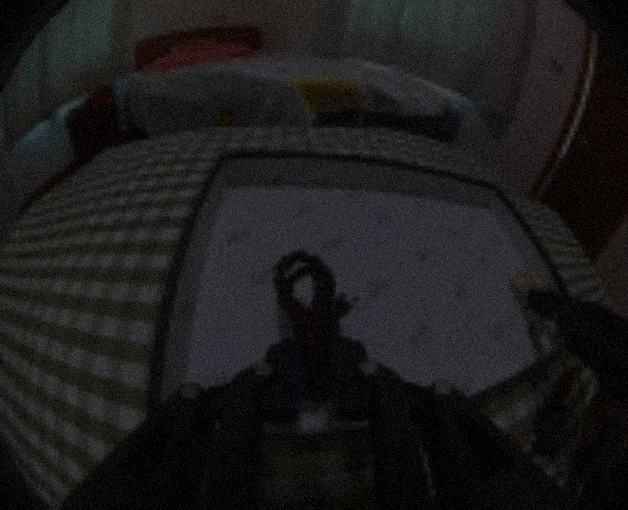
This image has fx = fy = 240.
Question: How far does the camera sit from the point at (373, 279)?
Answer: Approx. 16.3 cm.

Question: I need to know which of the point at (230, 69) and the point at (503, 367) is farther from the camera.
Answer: The point at (230, 69).

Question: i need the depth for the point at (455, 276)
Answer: Approx. 17.5 cm.

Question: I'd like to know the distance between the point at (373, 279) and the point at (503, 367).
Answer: Approx. 12.5 cm.

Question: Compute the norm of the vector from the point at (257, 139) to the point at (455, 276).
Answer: Approx. 30.1 cm.

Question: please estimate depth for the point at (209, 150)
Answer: Approx. 26.8 cm.

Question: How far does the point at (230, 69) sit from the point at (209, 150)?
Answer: Approx. 42.3 cm.

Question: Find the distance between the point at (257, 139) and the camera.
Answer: Approx. 30.2 cm.

